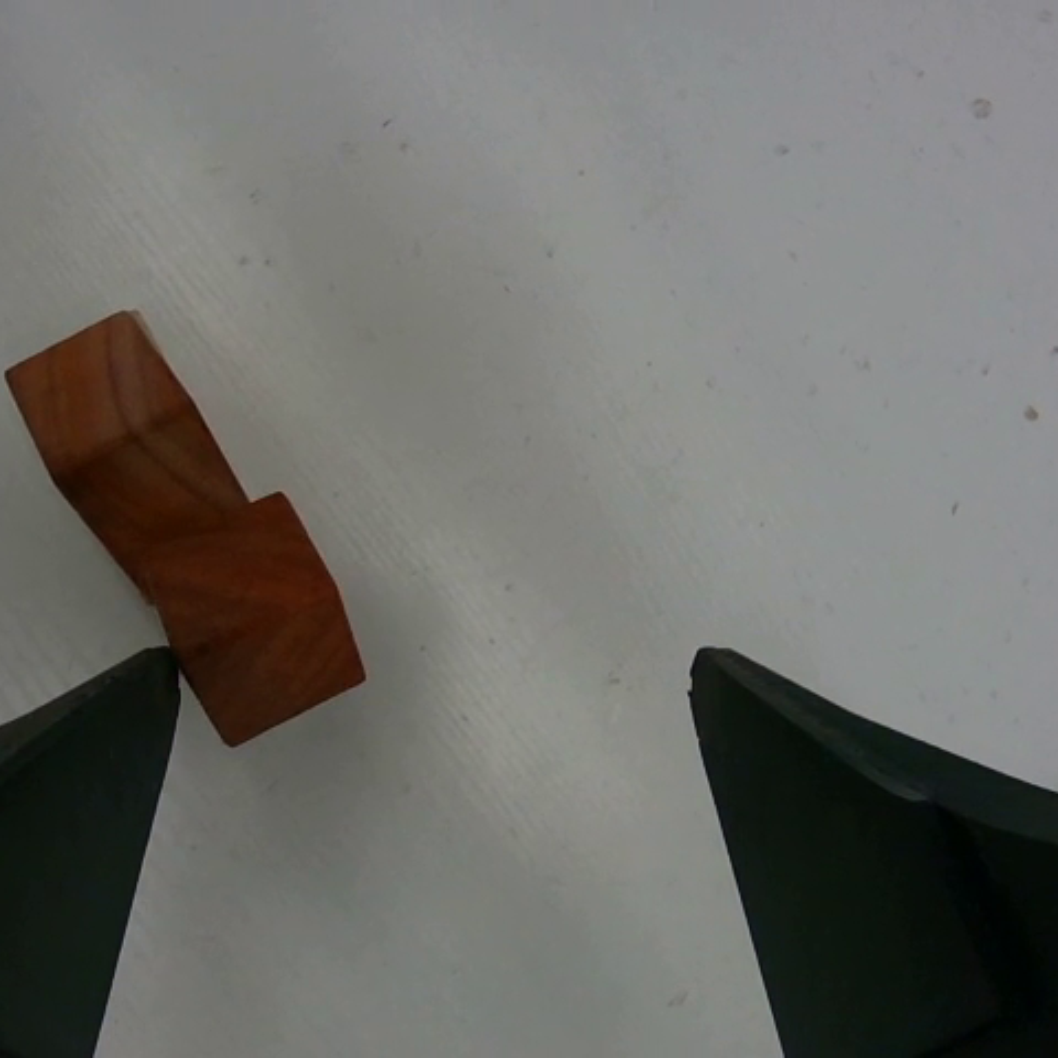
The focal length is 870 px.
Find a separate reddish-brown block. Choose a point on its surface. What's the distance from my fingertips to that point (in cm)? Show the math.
Where the fingertips would meet: pixel (441, 647), depth ≈ 14.9 cm
Separate reddish-brown block: pixel (243, 589), depth ≈ 16.0 cm
Ahead = object depth − fingertip depth = 16.0 − 14.9 = 1.1 cm
Right of the fingertips ≈ -3.7 cm
Down from the fingertips ≈ -0.9 cm
Straight-line distance = √(ahead² + right² + down²) = √(1.1² + (-3.7)² + (-0.9)²) = 4.0 cm
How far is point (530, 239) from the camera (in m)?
0.252
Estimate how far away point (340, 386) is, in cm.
23.9
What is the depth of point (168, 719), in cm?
14.3
